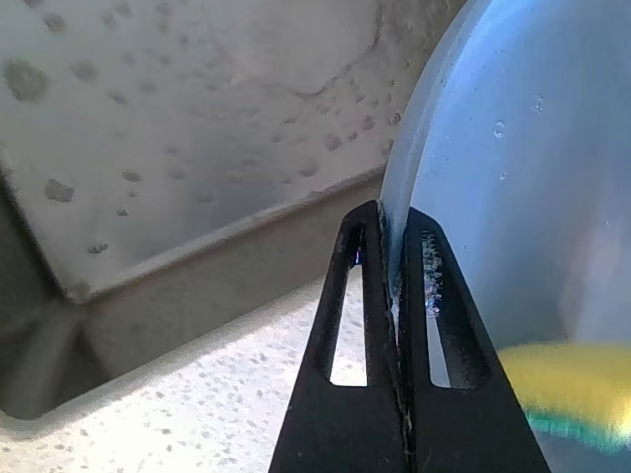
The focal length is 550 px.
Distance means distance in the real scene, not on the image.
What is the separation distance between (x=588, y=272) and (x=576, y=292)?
0.010 metres

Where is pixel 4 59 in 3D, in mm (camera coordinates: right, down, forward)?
(-233, -132, 414)

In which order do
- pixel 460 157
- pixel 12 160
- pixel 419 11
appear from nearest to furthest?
pixel 460 157 < pixel 12 160 < pixel 419 11

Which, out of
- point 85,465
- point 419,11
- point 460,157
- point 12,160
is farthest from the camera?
point 419,11

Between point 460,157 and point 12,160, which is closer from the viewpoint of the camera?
point 460,157

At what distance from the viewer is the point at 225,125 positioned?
475 millimetres

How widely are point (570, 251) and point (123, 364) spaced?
0.218 meters

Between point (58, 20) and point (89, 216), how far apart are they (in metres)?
0.152

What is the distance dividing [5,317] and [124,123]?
0.634 ft

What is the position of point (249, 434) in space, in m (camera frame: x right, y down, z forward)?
(-0.033, 0.101, 0.275)

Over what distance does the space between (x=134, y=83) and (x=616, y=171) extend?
369mm

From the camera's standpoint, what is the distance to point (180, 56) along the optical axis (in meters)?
0.460

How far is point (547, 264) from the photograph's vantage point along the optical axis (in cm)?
20.5

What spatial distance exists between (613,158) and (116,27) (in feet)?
1.264

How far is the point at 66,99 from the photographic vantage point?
16.97 inches

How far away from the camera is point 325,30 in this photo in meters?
0.507

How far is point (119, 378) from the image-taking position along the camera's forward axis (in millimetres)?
266

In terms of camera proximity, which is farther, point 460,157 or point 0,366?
point 0,366

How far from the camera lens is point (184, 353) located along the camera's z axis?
0.263 metres

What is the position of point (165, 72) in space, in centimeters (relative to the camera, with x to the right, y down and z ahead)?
(-12.4, -13.6, 45.7)

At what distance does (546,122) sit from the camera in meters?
0.191

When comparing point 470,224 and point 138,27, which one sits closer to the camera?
point 470,224

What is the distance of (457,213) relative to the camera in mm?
176
